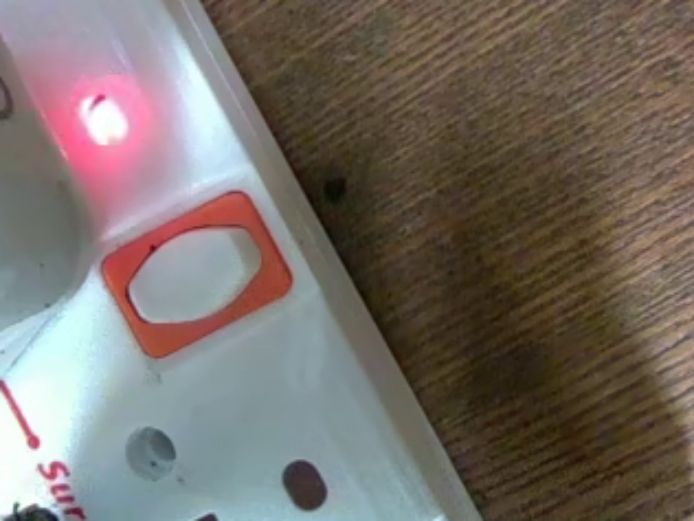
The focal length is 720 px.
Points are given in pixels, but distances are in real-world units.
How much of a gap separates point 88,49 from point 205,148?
2.0 cm

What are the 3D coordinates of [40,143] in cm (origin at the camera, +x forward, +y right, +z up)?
(8.3, -3.3, 1.3)

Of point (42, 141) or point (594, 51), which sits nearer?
point (42, 141)

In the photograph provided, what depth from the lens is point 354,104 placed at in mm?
115

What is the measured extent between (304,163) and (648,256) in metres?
0.056

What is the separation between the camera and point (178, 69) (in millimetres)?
100

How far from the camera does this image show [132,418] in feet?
0.324

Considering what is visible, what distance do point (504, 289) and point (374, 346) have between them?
0.074 feet

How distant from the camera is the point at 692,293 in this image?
0.104 meters

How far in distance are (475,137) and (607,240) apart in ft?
0.085

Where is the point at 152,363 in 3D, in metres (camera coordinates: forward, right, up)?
(0.098, -0.026, -0.014)

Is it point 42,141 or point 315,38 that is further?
point 315,38

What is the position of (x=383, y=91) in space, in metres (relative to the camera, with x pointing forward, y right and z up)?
(0.114, 0.006, 0.027)

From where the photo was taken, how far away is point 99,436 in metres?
0.100

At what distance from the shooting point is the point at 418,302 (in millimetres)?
114

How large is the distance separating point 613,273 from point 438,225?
0.028 meters

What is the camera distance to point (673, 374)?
0.344ft

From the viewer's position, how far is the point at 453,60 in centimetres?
11.1

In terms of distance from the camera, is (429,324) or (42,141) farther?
(429,324)

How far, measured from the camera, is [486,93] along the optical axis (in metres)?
0.110

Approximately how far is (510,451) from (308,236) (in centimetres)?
4.7
